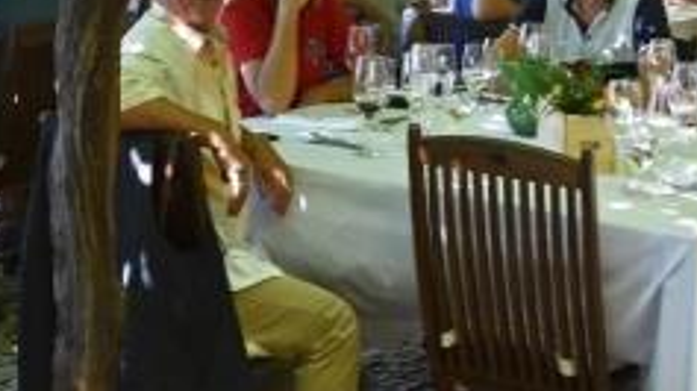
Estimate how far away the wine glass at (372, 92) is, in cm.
459.0
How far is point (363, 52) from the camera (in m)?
4.84
